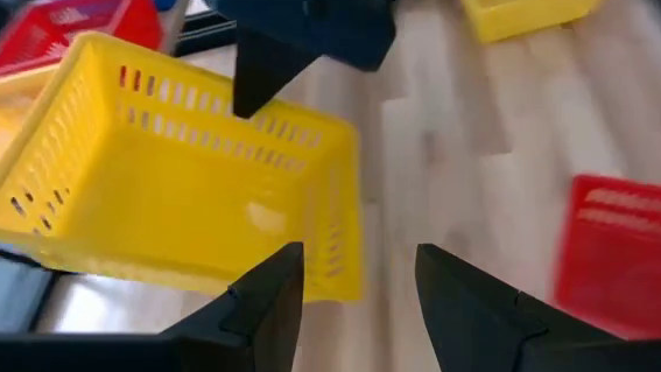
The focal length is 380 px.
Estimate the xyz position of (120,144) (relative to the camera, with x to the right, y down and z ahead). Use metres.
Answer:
(-0.126, -0.025, 0.227)

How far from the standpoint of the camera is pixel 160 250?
0.207 m

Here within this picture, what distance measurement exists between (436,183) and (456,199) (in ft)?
0.092

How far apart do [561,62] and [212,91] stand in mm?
406

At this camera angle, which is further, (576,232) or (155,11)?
(155,11)

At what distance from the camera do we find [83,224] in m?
0.198

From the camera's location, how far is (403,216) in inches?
15.12

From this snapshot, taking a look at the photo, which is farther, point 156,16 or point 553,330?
point 156,16

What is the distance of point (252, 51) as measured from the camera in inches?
7.57

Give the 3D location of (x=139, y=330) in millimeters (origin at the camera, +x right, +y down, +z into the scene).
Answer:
(-204, 154, 397)

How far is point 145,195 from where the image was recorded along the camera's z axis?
219 millimetres

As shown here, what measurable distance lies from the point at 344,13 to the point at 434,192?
25.9 cm

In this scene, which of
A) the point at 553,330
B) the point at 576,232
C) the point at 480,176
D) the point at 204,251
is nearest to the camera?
the point at 553,330

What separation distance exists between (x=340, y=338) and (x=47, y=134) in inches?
10.55

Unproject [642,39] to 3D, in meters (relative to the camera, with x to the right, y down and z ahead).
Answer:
(0.349, -0.164, 0.419)

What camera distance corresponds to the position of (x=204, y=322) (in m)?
0.061

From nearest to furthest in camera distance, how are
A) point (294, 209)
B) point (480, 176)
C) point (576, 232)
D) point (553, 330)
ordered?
point (553, 330) → point (294, 209) → point (576, 232) → point (480, 176)

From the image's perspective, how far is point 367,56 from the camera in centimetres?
18.0

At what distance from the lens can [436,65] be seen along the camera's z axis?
48.5 centimetres

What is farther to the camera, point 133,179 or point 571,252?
point 571,252

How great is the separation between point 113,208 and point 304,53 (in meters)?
0.134

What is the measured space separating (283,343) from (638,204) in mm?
331

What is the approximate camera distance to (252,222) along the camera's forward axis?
0.235 metres
